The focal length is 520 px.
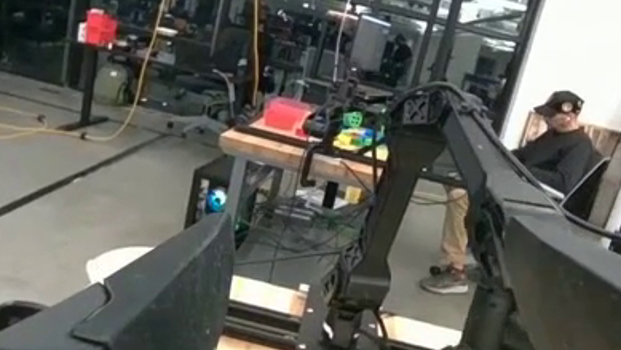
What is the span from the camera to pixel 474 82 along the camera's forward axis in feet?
16.096

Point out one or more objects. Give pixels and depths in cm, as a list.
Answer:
- person (554, 147): 305.6 cm

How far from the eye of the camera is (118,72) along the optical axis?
4.983m

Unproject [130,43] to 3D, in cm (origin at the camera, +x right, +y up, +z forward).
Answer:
(-160.1, 116.8, 461.1)

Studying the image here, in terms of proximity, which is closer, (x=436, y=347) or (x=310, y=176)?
(x=436, y=347)

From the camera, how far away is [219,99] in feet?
15.972

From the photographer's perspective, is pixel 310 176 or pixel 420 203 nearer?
pixel 310 176

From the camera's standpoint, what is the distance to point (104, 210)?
10.395 ft

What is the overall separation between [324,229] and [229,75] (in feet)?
6.780

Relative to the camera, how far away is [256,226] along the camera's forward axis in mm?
2885

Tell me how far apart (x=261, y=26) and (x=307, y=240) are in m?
2.542

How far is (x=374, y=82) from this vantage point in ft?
11.134

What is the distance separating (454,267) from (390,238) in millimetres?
2470

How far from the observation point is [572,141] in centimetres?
298.8

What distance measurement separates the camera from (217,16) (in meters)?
4.744

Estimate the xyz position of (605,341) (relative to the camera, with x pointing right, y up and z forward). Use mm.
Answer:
(43, -24, 75)

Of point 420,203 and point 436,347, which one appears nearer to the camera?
point 436,347

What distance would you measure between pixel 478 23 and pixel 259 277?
354.6cm
